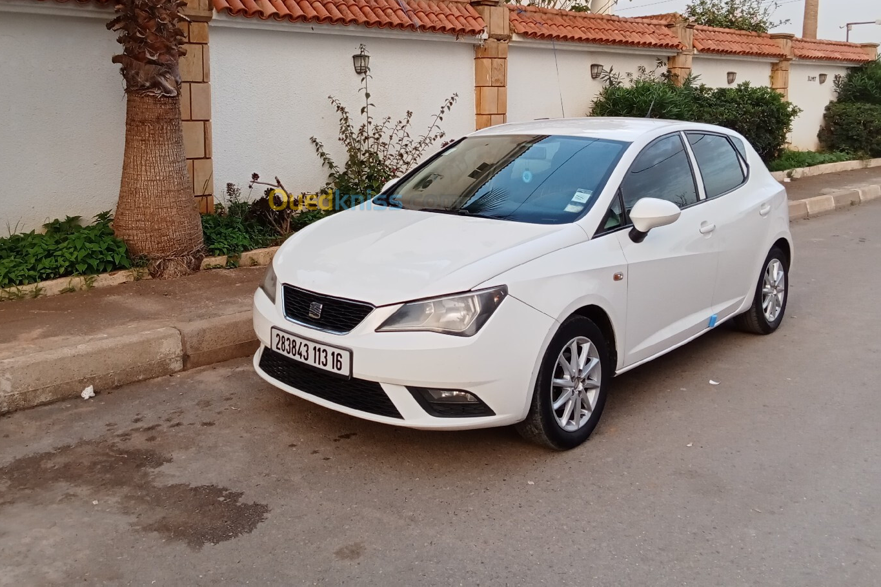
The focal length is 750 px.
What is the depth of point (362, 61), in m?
8.75
